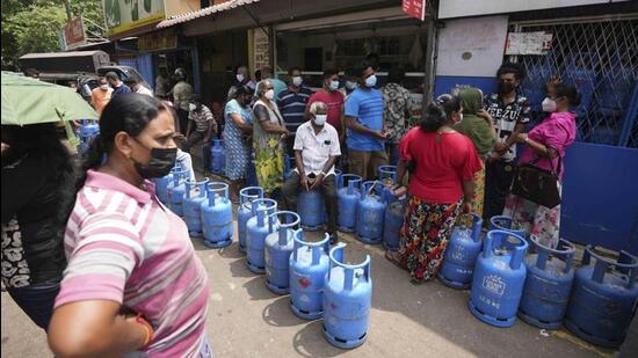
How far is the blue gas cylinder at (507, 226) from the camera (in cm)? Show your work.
Opposite edges: (489, 222), (526, 232)
Physical span ≈ 38.4 cm
Apparent span = √((526 - 489)² + (232 - 222)²) = 38 px
Focal length ≈ 360 px
Depth = focal length × physical span / apparent span = 360 × 38.4 / 38 = 363.8 cm
